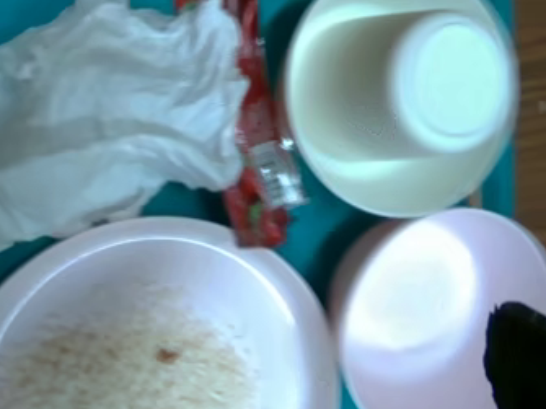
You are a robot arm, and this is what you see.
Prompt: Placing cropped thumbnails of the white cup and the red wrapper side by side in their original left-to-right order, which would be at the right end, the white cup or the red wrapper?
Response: The white cup.

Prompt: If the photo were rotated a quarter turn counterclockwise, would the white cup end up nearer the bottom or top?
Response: Top.

